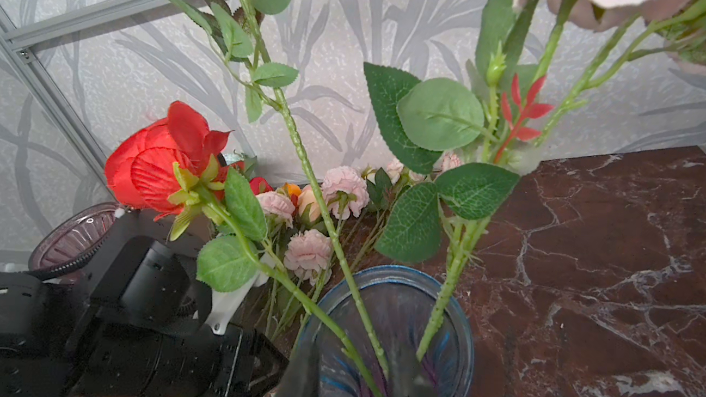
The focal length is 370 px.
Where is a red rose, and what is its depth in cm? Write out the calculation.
Location: (179, 138)
Edges: (129, 206), (195, 111)
Span in the image = √((195 − 129)² + (206 − 111)²) = 116 px
Physical span ≈ 7.4 cm
Depth = focal length × physical span / span in the image = 370 × 7.4 / 116 = 23.6 cm
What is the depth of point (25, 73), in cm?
75.5
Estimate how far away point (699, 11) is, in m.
0.14
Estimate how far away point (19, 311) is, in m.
0.24
